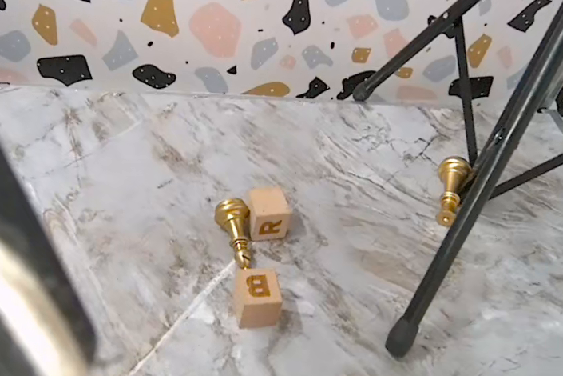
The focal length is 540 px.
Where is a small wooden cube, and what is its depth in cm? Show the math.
Position in the image: (259, 297)
Edge pixels: (257, 269), (257, 327)
Span in pixels = 327 - 269 = 58 px
Actual span ~ 4.0 cm
Distance from the camera = focal length * actual span / span in pixels = 540 * 4.0 / 58 = 37.2 cm
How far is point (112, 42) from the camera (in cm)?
59.6
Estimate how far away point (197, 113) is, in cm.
55.2
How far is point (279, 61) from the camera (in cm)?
63.0
